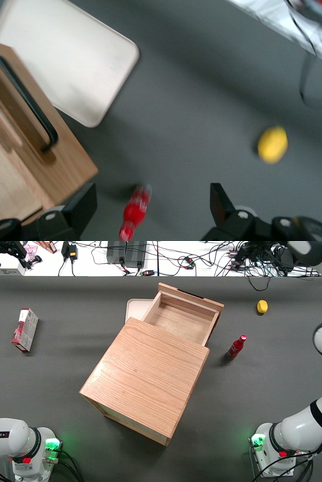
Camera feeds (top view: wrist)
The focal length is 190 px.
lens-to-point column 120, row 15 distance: 521 mm
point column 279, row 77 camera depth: 514 mm
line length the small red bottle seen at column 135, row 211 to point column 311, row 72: 573 mm
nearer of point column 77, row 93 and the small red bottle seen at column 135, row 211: The small red bottle seen at column 135, row 211
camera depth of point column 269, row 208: 553 mm
